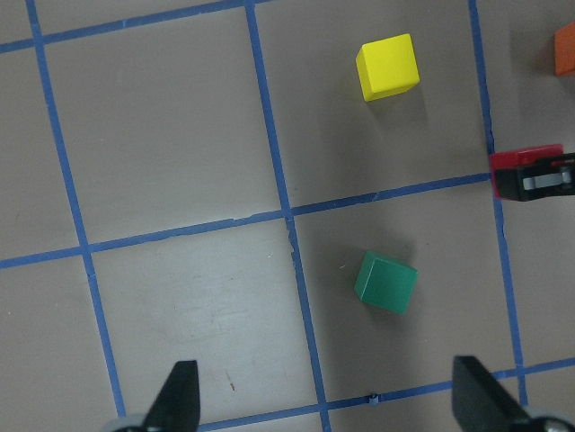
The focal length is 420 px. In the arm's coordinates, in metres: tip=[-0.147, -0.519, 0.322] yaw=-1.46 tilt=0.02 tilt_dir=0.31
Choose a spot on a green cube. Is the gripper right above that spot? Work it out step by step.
Green cube: at (386, 281)
Where the gripper would land: (302, 243)
Gap right in the image ≈ 0.087 m
Gap up in the image ≈ -0.033 m
Image right, in the arm's axes = (cos(yaw), sin(yaw)) = (cos(-1.46), sin(-1.46)) = (0.111, -0.994)
Image up, in the arm's axes = (-sin(yaw), cos(yaw)) = (0.994, 0.111)
Move = gap right · image right + gap up · image up = 0.087 · (0.111, -0.994) + (-0.033) · (0.994, 0.111) = (-0.023, -0.090) m
New position = tip + move = (-0.147, -0.519) + (-0.023, -0.090) = (-0.170, -0.609) m
Distance to move = √((-0.023)² + (-0.090)²) = 0.093 m
Lined up (within 0.02 m)? 0.093 ≥ 0.02, so no
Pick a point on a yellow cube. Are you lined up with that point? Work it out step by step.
Yellow cube: at (386, 62)
Where the gripper would land: (302, 243)
Gap right in the image ≈ 0.085 m
Gap up in the image ≈ 0.191 m
Image right, in the arm's axes = (cos(yaw), sin(yaw)) = (cos(-1.46), sin(-1.46)) = (0.111, -0.994)
Image up, in the arm's axes = (-sin(yaw), cos(yaw)) = (0.994, 0.111)
Move = gap right · image right + gap up · image up = 0.085 · (0.111, -0.994) + 0.191 · (0.994, 0.111) = (0.199, -0.063) m
New position = tip + move = (-0.147, -0.519) + (0.199, -0.063) = (0.052, -0.582) m
Distance to move = √(0.199² + (-0.063)²) = 0.209 m
Lined up (within 0.02 m)? 0.209 ≥ 0.02, so no
